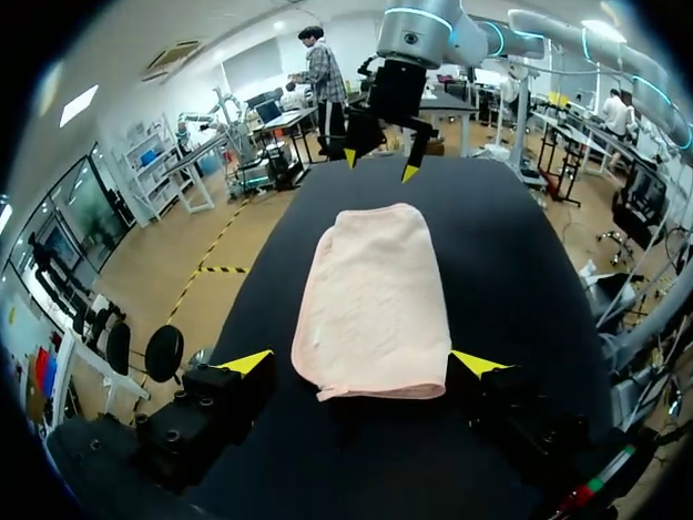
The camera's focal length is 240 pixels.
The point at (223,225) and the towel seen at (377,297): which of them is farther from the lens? It's the point at (223,225).
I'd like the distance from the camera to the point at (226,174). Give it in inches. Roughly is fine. 109 inches.
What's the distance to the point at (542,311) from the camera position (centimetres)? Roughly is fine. The depth is 27 centimetres.
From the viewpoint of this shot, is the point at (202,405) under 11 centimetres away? yep
